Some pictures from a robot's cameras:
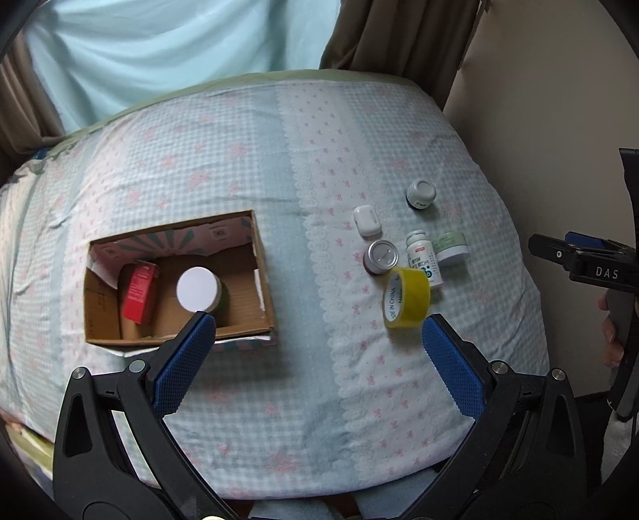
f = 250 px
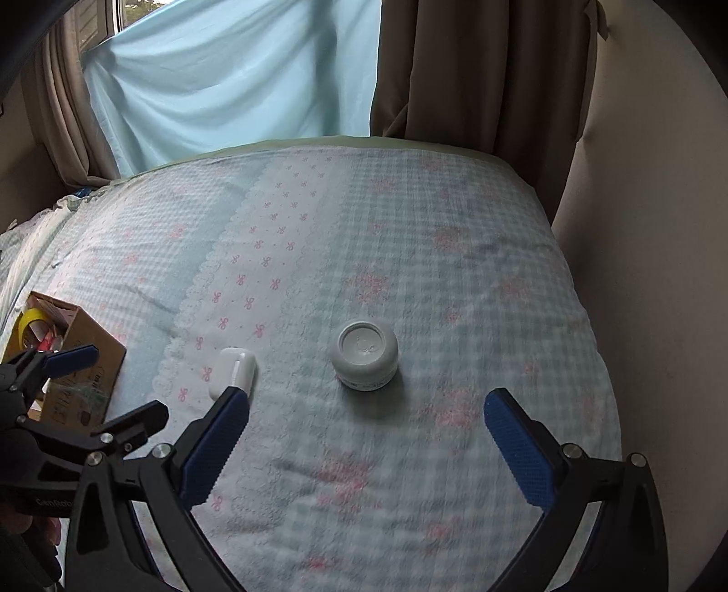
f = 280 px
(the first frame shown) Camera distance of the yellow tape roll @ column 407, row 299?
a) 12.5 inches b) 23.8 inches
a
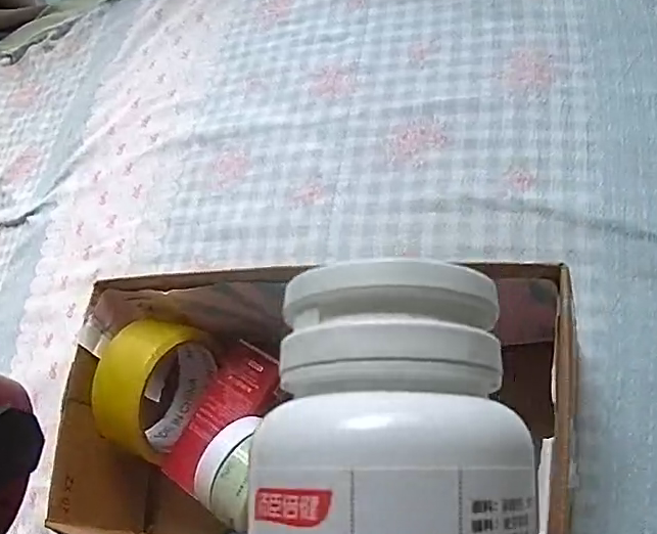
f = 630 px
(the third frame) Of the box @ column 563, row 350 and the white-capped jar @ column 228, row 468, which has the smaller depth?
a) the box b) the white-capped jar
a
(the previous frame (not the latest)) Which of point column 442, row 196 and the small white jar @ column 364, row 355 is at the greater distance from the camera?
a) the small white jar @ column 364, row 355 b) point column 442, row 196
b
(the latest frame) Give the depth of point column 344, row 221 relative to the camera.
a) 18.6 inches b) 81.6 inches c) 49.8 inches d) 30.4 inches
a
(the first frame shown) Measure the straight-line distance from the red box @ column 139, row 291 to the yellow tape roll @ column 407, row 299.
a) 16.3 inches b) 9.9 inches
a
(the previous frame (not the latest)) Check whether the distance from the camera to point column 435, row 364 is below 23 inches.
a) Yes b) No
a
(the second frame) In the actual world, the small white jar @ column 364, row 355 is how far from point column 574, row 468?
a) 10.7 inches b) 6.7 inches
b
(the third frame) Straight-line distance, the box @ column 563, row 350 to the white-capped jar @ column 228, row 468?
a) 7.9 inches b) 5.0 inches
a
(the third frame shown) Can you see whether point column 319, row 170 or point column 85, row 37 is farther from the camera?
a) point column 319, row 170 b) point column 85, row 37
b
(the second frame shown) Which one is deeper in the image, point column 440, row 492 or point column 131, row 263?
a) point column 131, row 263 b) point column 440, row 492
a
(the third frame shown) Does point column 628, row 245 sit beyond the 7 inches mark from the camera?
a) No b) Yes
b
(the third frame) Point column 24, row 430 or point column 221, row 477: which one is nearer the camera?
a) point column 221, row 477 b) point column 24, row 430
b
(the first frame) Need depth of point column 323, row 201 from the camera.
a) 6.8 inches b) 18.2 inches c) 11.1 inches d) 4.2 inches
b
